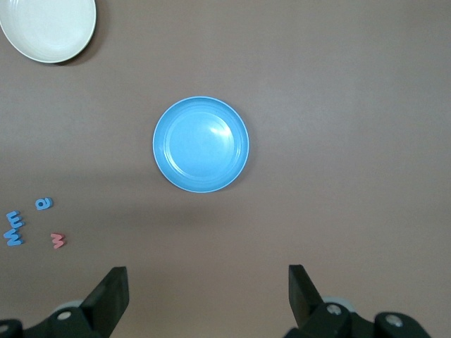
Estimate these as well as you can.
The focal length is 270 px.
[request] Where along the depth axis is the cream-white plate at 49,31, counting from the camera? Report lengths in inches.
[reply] 22.3
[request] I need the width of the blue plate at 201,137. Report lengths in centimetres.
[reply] 19.7
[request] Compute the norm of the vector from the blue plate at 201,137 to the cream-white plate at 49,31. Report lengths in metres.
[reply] 0.387
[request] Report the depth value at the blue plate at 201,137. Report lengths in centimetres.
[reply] 57.7
